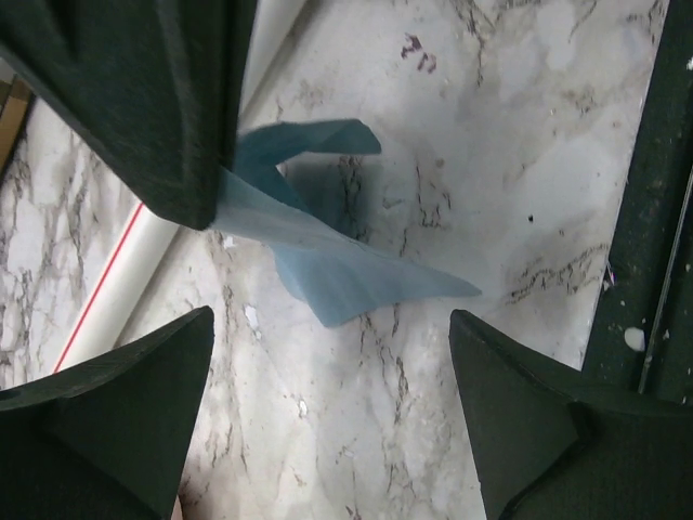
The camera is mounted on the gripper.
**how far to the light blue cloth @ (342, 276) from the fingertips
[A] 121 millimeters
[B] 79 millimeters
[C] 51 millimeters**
[C]

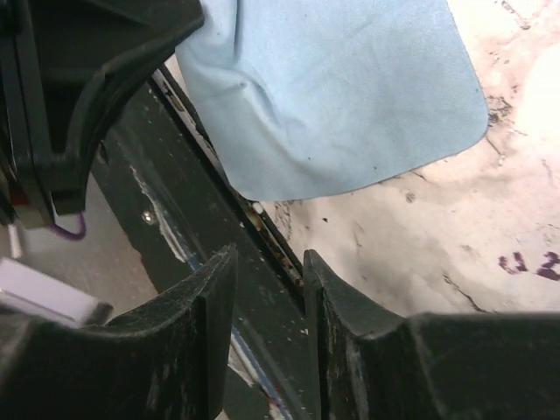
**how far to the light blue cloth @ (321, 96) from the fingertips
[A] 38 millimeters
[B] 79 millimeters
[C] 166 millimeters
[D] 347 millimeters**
[B]

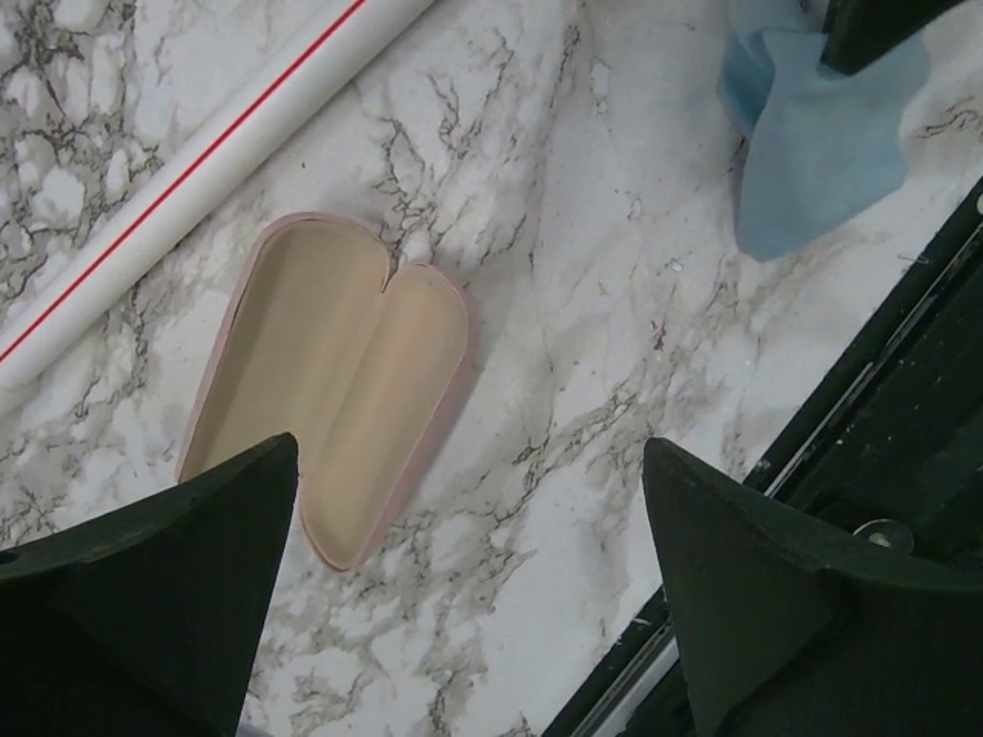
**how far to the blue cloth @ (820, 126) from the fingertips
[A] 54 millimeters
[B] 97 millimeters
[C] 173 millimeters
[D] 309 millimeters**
[C]

